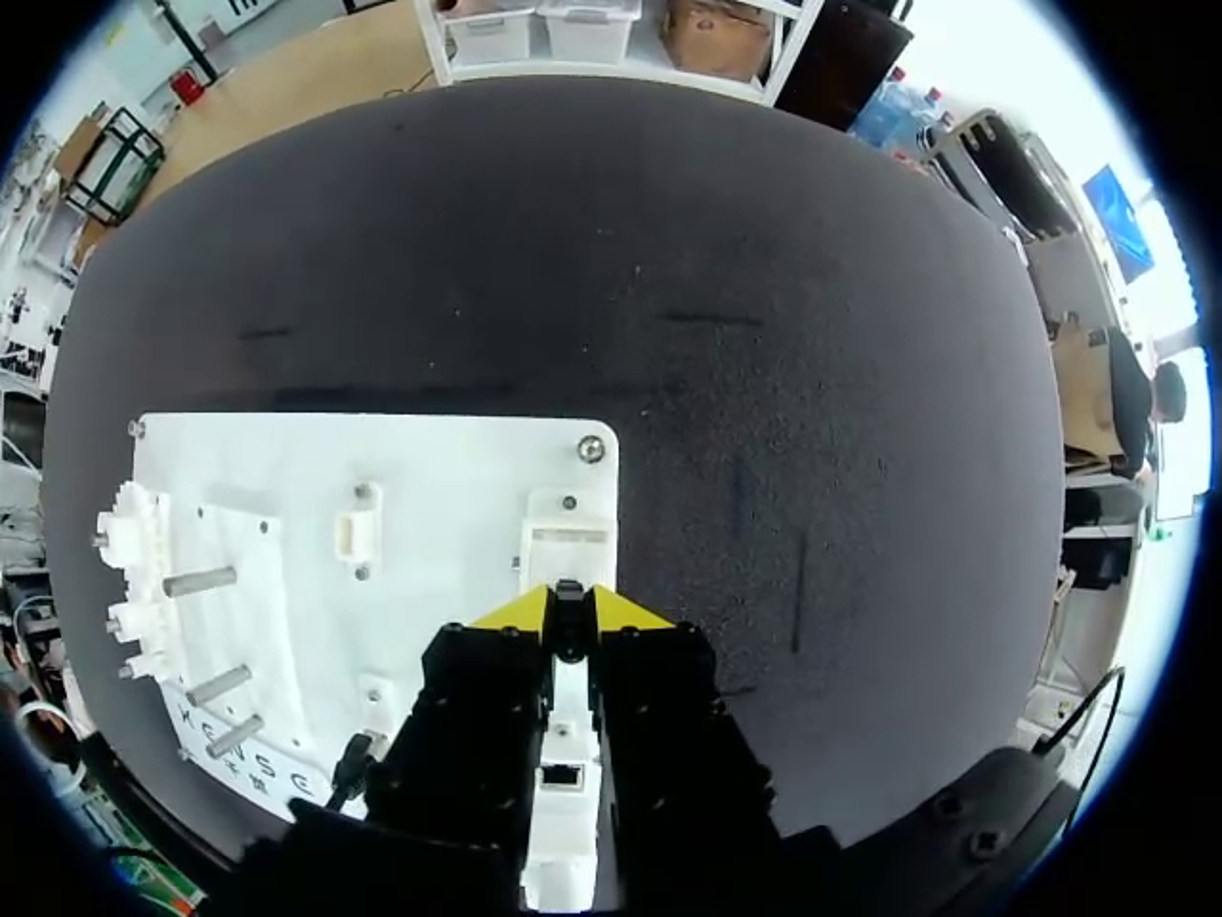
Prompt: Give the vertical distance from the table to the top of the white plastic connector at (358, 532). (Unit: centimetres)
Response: 2.2 cm.

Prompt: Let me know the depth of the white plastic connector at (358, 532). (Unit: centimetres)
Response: 12.3 cm.

